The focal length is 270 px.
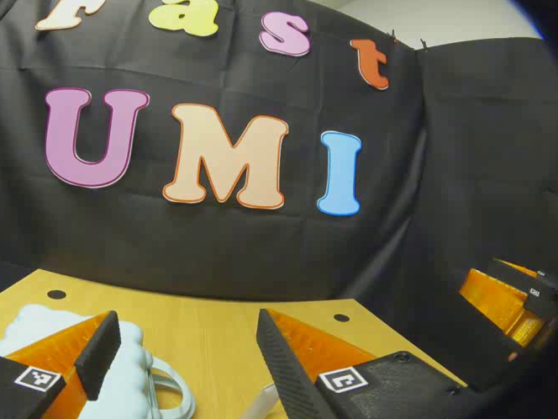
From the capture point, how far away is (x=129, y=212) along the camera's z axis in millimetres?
606

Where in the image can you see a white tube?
(258,408)

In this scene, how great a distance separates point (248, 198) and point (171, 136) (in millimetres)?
275

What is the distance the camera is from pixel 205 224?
68.5cm

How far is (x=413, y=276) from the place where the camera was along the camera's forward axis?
2.975 feet

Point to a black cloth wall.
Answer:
(176,243)

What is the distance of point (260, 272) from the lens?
0.784 meters

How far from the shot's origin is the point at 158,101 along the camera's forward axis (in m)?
0.598

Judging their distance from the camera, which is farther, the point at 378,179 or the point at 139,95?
the point at 378,179

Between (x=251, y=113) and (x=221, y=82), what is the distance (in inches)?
5.08

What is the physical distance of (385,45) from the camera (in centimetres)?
90.8

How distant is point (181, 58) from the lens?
609 mm

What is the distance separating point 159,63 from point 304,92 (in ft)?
1.446

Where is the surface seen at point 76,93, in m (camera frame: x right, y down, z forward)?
(-0.514, -0.361, 0.501)

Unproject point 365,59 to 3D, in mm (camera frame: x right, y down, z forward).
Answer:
(386, -623, 856)

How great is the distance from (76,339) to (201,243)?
2.059 feet

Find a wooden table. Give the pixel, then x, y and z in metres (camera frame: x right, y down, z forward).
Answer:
(209, 336), at (-0.143, 0.351, 0.568)

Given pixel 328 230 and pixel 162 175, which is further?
pixel 328 230

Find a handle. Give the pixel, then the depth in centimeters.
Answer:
[174,395], 33.6 centimeters

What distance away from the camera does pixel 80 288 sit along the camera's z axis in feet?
1.904

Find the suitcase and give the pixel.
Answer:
(121, 404)
